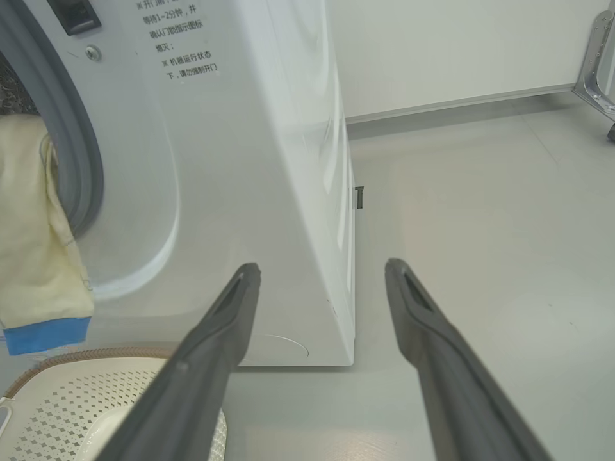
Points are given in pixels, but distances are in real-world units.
> How far is point (461, 218) to point (174, 38)?
Roughly 58.2 centimeters in a straight line.
> Give the depth of point (186, 207) relative to the camera.
Somewhere near 24.3 centimeters.
> What distance separates point (301, 34) from the camera?
Somewhere near 27.6 centimeters.
> Estimate the extra distance from the camera to point (461, 218) compared with point (174, 38).
44.3 centimeters more distance.
> Between point (301, 34) and point (321, 139), how far is it?
Close to 9.7 centimeters.
> Any idea how far point (186, 207) is from point (130, 54)?
Close to 10.4 centimeters.
